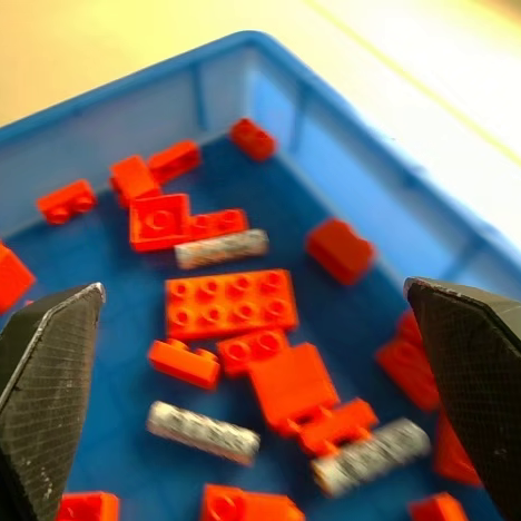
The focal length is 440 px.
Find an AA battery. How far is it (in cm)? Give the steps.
Location: (245, 244)
Endpoints: (176, 257), (267, 240)
Size in the image = √((267 - 176)² + (257 - 240)²) = 93 px
Physical size ≈ 4.9 cm
Depth = focal length × physical size / size in the image = 440 × 4.9 / 93 = 23.2 cm
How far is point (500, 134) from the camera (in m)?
0.263
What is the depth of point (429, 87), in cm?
28.8
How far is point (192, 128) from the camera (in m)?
0.273
